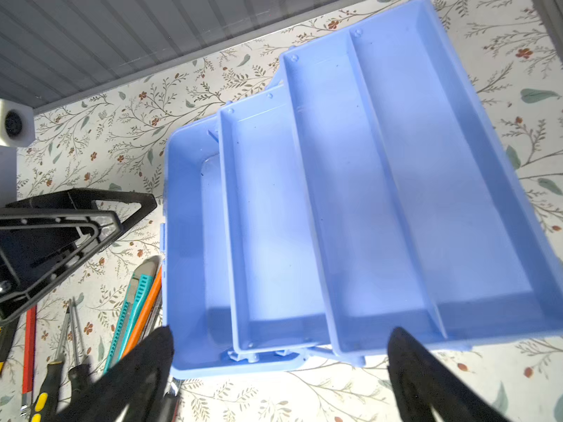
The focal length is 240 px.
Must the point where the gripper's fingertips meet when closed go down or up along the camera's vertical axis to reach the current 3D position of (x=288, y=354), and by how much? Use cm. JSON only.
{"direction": "down", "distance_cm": 6.6}

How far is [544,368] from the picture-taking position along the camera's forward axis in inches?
8.23

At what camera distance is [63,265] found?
0.508 ft

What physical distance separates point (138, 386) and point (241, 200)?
0.615 feet

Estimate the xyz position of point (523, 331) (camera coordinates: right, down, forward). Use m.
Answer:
(0.125, 0.058, 0.124)

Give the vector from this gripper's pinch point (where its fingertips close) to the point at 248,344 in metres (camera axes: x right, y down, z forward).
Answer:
(-0.026, 0.055, 0.102)

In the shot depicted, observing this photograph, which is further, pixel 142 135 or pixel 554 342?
pixel 142 135

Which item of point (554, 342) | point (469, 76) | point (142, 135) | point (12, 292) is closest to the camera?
point (12, 292)

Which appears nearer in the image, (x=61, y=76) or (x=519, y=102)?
(x=519, y=102)

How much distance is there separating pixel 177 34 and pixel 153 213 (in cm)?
32.5

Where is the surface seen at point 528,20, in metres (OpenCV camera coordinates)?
(0.296, -0.213, 0.281)

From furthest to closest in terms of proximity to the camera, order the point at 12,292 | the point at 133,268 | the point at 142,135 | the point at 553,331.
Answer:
1. the point at 142,135
2. the point at 133,268
3. the point at 12,292
4. the point at 553,331

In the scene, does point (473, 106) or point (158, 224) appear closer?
point (473, 106)

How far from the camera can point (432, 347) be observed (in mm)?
131

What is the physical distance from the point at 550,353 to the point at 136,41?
2.330ft

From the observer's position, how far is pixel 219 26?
0.433 meters

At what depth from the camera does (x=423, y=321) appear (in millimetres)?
149

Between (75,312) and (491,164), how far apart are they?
544mm

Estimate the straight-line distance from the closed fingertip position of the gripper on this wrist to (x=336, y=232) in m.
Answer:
0.098

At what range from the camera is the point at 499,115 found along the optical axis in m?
0.266

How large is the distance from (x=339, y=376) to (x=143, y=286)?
10.94 inches

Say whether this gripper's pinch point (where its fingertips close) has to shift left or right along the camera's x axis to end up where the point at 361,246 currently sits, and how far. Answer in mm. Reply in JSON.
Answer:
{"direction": "right", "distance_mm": 59}

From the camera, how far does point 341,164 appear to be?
189 millimetres

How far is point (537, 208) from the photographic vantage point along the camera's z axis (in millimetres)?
236

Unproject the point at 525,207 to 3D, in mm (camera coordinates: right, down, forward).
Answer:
(138, -2, 134)

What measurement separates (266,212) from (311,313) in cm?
9.7

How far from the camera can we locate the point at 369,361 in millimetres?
248
